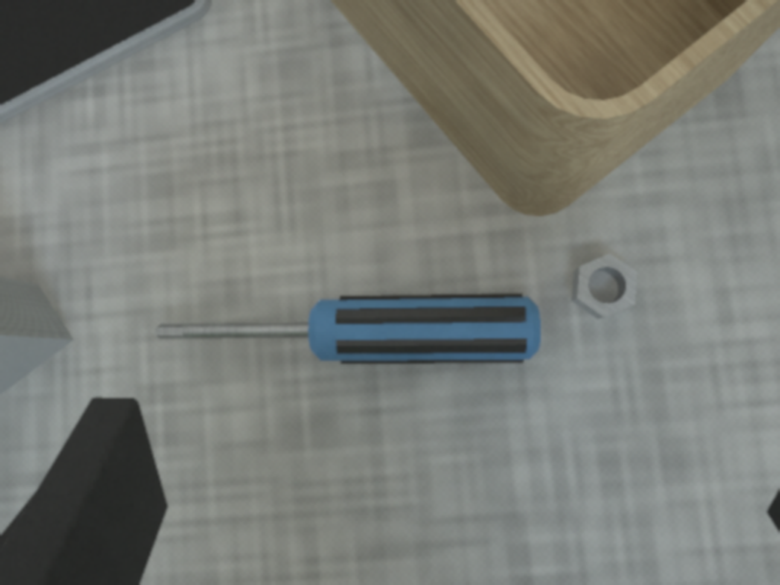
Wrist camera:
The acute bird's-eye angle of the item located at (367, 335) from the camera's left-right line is 0°.
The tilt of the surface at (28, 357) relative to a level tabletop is 90°.
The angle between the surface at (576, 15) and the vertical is 90°.
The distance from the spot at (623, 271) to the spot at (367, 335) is 90 millimeters.
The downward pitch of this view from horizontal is 82°.
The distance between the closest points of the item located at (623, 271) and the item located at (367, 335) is 14 millimeters.
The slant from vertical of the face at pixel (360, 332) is 83°.
